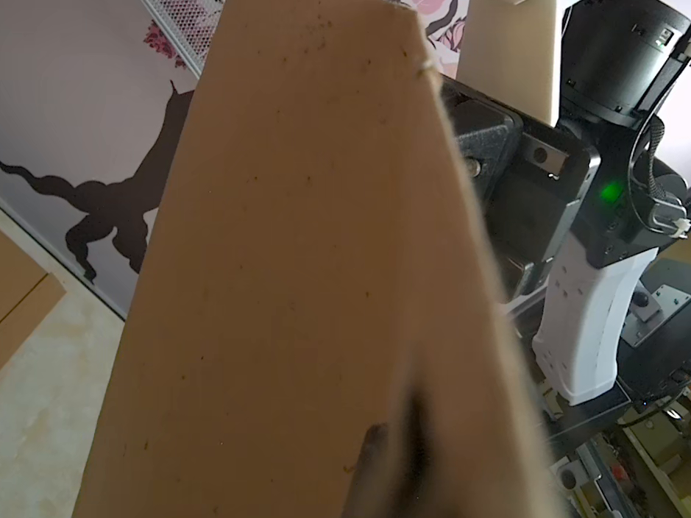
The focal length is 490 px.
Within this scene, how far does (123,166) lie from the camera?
0.649 m

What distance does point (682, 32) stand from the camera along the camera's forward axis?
0.732ft

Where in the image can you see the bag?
(294, 247)

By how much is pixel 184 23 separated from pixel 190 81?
0.064 m

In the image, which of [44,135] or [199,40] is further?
[44,135]

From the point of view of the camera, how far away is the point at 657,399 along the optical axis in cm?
59.0

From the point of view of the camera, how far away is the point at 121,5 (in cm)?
55.5

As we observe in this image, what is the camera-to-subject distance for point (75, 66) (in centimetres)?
58.5

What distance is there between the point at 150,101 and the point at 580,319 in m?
0.531

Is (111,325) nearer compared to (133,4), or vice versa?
(133,4)

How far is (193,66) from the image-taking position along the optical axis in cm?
58.7

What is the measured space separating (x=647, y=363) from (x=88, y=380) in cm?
68.5

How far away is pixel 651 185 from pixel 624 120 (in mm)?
48

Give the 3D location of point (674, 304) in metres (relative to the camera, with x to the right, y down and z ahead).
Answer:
(0.496, 0.064, 0.716)

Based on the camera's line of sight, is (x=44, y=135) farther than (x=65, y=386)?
Yes

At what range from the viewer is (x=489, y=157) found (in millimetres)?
183

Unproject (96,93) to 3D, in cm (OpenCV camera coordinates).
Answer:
(-29.7, -18.9, 60.1)

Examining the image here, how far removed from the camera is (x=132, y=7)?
55.6 cm
